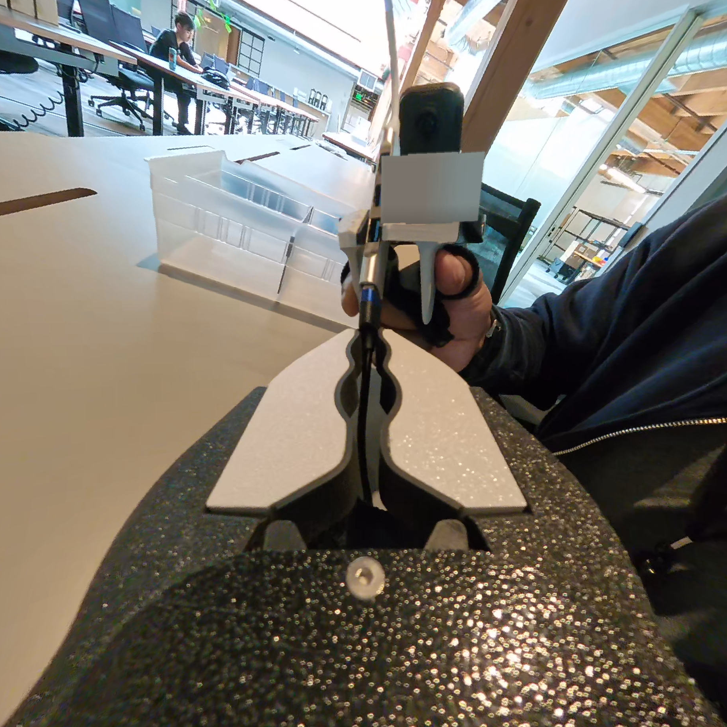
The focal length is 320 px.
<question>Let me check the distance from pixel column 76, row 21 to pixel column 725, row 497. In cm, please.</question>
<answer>Around 649.4 centimetres, point to point.</answer>
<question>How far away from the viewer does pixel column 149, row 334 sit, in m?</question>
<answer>That's 0.271 metres.</answer>
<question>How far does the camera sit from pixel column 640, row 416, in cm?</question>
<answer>Maybe 27.8 centimetres.</answer>
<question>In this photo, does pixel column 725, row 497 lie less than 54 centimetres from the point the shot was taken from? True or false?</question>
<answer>True.</answer>
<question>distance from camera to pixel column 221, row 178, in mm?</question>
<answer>Close to 480 millimetres.</answer>
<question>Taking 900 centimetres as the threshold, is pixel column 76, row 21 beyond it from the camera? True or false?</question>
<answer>False.</answer>
